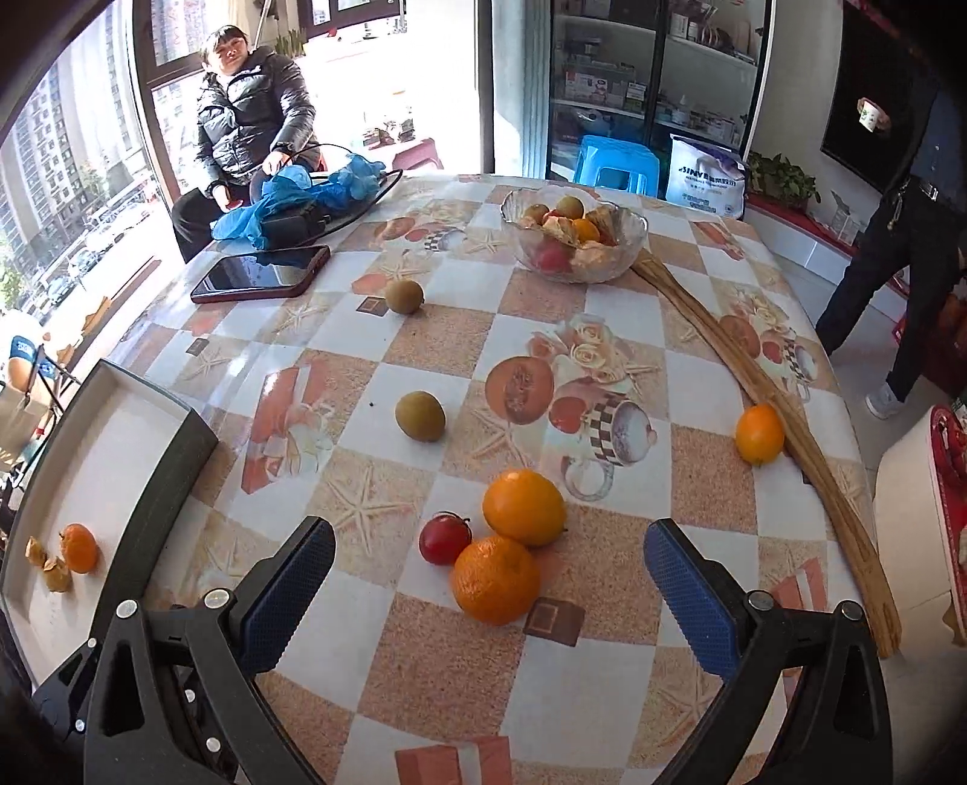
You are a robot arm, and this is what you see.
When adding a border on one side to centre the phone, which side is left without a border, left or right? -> Right
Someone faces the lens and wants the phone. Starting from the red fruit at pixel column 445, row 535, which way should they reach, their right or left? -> Right
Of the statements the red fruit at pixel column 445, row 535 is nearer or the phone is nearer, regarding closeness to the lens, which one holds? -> The red fruit is nearer
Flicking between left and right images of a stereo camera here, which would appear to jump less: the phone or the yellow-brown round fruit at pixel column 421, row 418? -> The phone
